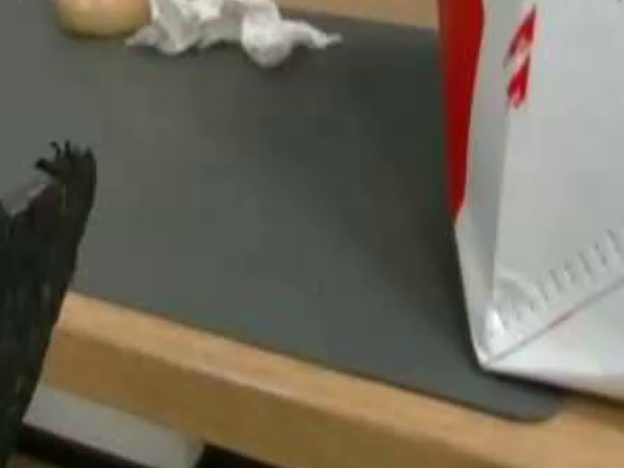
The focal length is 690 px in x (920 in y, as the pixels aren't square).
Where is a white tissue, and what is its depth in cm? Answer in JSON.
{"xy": [229, 12], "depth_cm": 50.5}
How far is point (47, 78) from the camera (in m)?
0.45
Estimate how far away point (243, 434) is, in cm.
22.8
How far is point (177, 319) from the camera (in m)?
0.25
